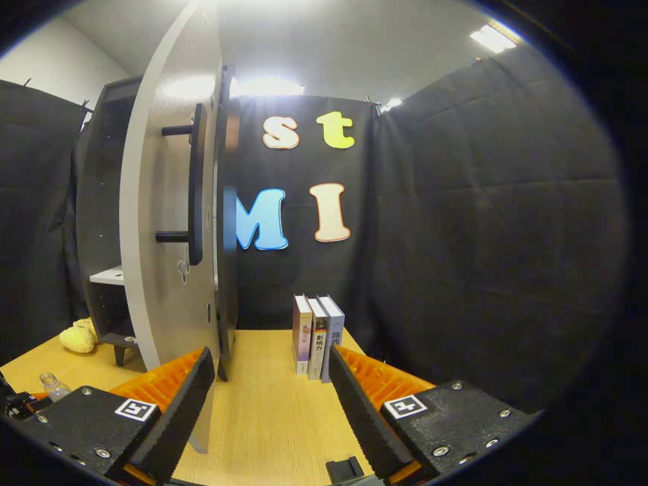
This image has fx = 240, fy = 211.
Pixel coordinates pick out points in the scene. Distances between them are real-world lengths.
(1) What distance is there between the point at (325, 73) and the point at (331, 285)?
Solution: About 2303 mm
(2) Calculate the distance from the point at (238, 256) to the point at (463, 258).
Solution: About 862 mm
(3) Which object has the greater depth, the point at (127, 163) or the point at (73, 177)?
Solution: The point at (73, 177)
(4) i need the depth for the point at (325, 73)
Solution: About 1865 mm
